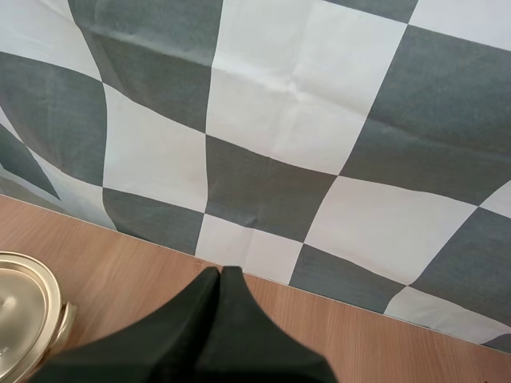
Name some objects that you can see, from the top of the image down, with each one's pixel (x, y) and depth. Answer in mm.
checkered cloth: [356, 152]; 311 mm
gold metal pot lid: [31, 302]; 352 mm

